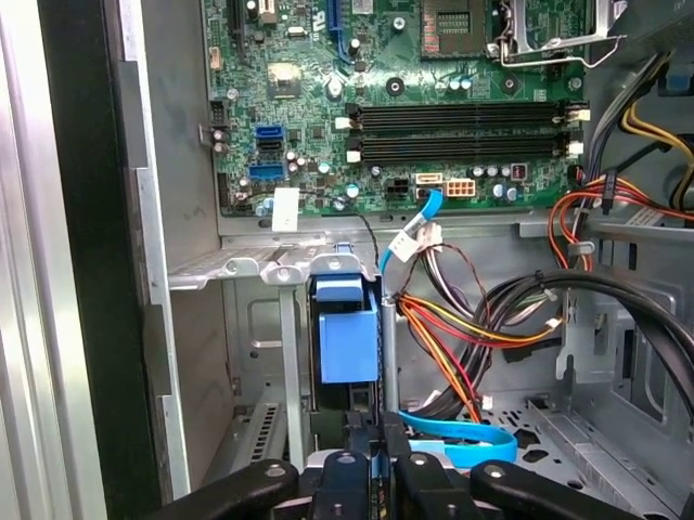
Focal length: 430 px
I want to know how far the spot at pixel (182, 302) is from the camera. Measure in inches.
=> ~8.8 in
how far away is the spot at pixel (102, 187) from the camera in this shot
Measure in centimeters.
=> ~13.0 cm
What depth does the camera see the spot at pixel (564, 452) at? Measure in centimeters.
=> ~26.1 cm
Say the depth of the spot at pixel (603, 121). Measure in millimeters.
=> ~280 mm
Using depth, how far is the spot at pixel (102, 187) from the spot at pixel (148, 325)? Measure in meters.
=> ~0.046 m
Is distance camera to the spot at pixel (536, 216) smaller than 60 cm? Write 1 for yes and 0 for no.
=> 1
